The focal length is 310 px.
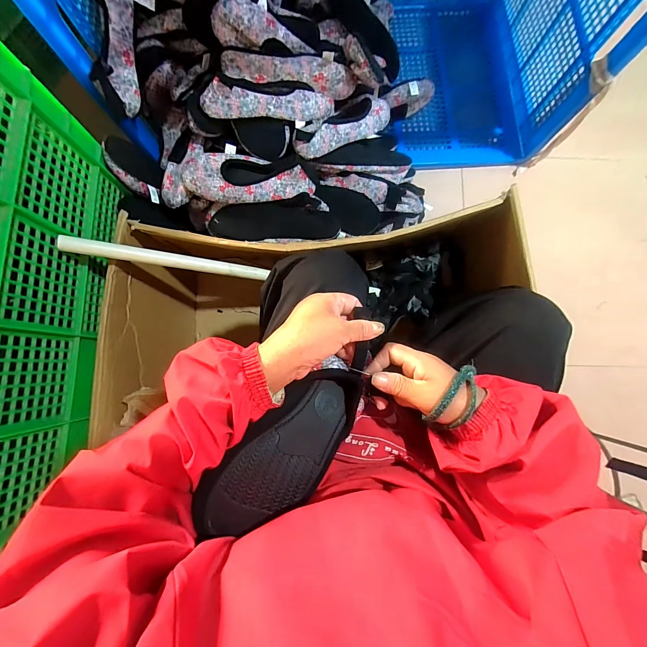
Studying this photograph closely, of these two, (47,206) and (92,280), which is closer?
(47,206)

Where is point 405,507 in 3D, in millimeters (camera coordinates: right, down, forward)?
(75, 168, 286)

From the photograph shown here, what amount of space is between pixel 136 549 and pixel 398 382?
0.25 m

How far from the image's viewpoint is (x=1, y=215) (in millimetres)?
400

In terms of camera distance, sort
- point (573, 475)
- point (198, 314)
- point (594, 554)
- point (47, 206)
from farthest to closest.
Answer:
point (198, 314), point (47, 206), point (573, 475), point (594, 554)

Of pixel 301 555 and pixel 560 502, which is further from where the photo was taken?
pixel 560 502

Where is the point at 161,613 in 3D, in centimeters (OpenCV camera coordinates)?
(-10.1, 18.1, 19.4)

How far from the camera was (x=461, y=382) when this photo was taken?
12.24 inches

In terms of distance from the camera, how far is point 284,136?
0.64m

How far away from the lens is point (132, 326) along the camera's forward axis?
0.60 metres

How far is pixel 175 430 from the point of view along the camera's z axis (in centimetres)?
27.5

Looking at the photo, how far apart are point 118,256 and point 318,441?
0.46m

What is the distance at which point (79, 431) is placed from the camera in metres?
0.53

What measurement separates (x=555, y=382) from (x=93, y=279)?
0.74m

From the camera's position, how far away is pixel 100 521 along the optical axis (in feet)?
0.80

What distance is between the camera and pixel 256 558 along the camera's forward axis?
0.857 ft

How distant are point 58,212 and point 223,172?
28.0 centimetres

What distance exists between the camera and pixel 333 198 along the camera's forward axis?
2.256 feet

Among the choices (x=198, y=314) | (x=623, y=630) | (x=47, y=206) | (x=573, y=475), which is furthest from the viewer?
(x=198, y=314)

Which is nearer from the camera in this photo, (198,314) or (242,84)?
(242,84)

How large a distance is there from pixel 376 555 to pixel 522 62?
4.041 ft

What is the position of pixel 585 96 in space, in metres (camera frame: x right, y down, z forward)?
(0.596, -0.516, 0.710)

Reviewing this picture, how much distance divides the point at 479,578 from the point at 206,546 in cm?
21.8
